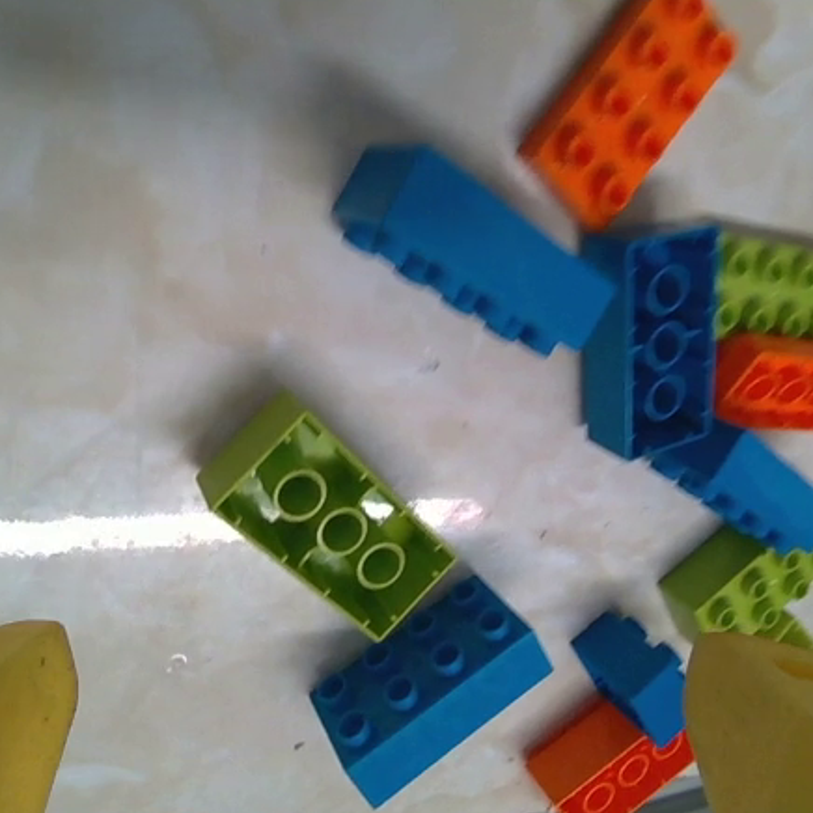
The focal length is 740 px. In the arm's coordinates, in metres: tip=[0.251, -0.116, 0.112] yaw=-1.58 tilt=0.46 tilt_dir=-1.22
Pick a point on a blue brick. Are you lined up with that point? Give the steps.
Blue brick: pixel (422, 688)
Going straight down, the gripper lands at: (207, 422)
Offset right in the image ≈ 0.050 m
Offset up in the image ≈ -0.077 m
Image right, in the arm's axes = (cos(yaw), sin(yaw)) = (cos(-1.58), sin(-1.58)) = (-0.009, -1.000)
Image up, in the arm's axes = (-sin(yaw), cos(yaw)) = (1.000, -0.009)
Move = offset right · image right + offset up · image up = 0.050 · (-0.009, -1.000) + (-0.077) · (1.000, -0.009) = (-0.077, -0.049) m
New position = tip + move = (0.251, -0.116) + (-0.077, -0.049) = (0.174, -0.165) m
Length of the move = √((-0.077)² + (-0.049)²) = 0.091 m
Lined up (within 0.02 m)? 0.091 ≥ 0.02, so no
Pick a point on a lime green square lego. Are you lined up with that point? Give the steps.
Lime green square lego: pixel (286, 483)
Going straight down, the gripper lands at: (207, 422)
Offset right in the image ≈ 0.015 m
Offset up in the image ≈ -0.014 m
Image right, in the arm's axes = (cos(yaw), sin(yaw)) = (cos(-1.58), sin(-1.58)) = (-0.009, -1.000)
Image up, in the arm's axes = (-sin(yaw), cos(yaw)) = (1.000, -0.009)
Move = offset right · image right + offset up · image up = 0.015 · (-0.009, -1.000) + (-0.014) · (1.000, -0.009) = (-0.014, -0.015) m
New position = tip + move = (0.251, -0.116) + (-0.014, -0.015) = (0.237, -0.131) m
Length of the move = √((-0.014)² + (-0.015)²) = 0.021 m
Lined up (within 0.02 m)? 0.021 ≥ 0.02, so no
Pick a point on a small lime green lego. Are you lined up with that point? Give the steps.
Small lime green lego: pixel (733, 584)
Going straight down, the gripper lands at: (207, 422)
Offset right in the image ≈ 0.174 m
Offset up in the image ≈ -0.076 m
Image right, in the arm's axes = (cos(yaw), sin(yaw)) = (cos(-1.58), sin(-1.58)) = (-0.009, -1.000)
Image up, in the arm's axes = (-sin(yaw), cos(yaw)) = (1.000, -0.009)
Move = offset right · image right + offset up · image up = 0.174 · (-0.009, -1.000) + (-0.076) · (1.000, -0.009) = (-0.078, -0.173) m
New position = tip + move = (0.251, -0.116) + (-0.078, -0.173) = (0.173, -0.289) m
Length of the move = √((-0.078)² + (-0.173)²) = 0.190 m
Lined up (within 0.02 m)? 0.190 ≥ 0.02, so no
